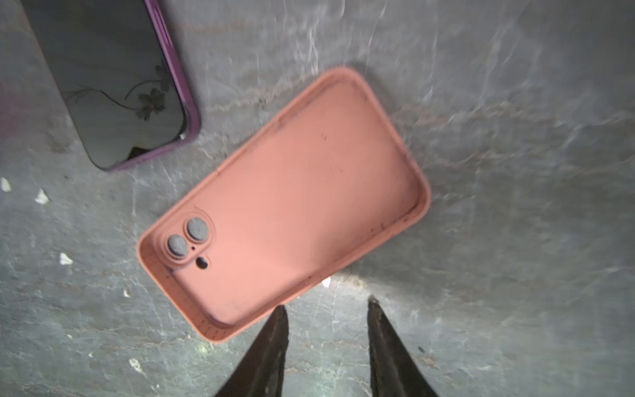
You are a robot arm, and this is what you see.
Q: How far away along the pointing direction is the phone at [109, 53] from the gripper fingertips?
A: 73 millimetres
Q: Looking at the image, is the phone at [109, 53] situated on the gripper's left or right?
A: left
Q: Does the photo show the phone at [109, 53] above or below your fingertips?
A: above
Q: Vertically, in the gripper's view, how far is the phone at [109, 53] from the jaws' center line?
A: up: 95 millimetres
